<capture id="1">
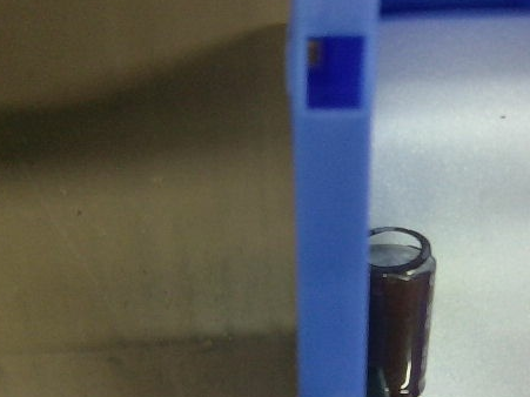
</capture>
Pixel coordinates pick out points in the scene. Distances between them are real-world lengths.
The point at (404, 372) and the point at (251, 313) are 8.1 centimetres apart.
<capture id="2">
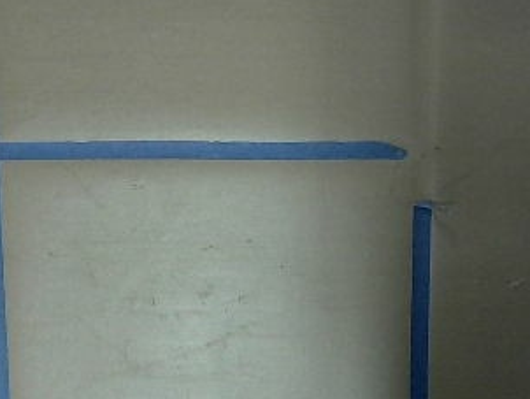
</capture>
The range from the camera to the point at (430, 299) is 43.3 centimetres.
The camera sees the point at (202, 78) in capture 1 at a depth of 21.4 centimetres.
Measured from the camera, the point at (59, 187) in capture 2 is 45.2 centimetres away.
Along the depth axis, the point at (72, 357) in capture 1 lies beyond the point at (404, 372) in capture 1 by 6.1 centimetres.
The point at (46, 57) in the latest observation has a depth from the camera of 44.6 centimetres.
